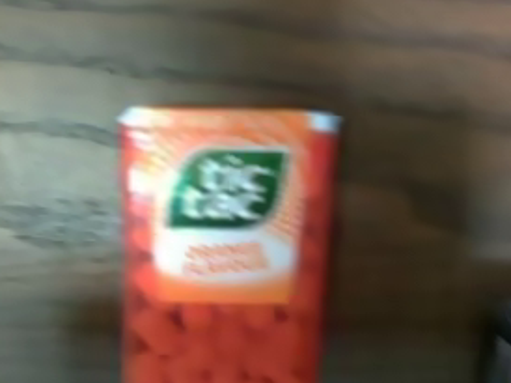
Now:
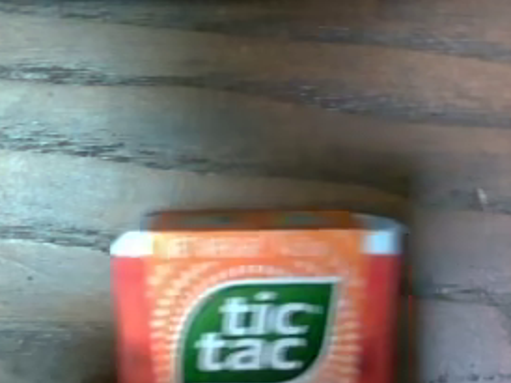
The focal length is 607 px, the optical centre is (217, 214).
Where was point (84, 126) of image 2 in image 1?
[85, 44]
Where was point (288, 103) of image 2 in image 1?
[238, 26]
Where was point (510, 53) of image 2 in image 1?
out of view
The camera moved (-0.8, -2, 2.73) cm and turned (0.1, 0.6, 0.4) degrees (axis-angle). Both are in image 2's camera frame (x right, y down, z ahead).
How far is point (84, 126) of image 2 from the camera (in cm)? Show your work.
Match in image 1: (85, 44)
Lens distortion: small
With the camera's turn undone = (85, 44) rotated by (-0.1, -0.6, -0.4) degrees = (77, 46)
Shift in y = 46 - 126 = -80 px
Pixels from centre = 46 - 214 = -168 px
Depth = (focal length * move down - pixels from centre * move ahead) / shift = (607 * (-2) - (-168) * 2.73) / (-80) = (-1214 - (-458.64)) / (-80) = -755.36 / (-80) = 9.4 cm
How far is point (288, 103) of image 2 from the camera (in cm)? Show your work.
Match in image 1: (238, 26)
Lens distortion: small
With the camera's turn undone = (238, 26) rotated by (-0.1, -0.6, -0.4) degrees = (230, 27)
Shift in y = 27 - 103 = -76 px
Pixels from centre = 27 - 214 = -187 px
Depth = (focal length * move down - pixels from centre * move ahead) / shift = (607 * (-2) - (-187) * 2.73) / (-76) = (-1214 - (-510.51)) / (-76) = -703.49 / (-76) = 9.3 cm
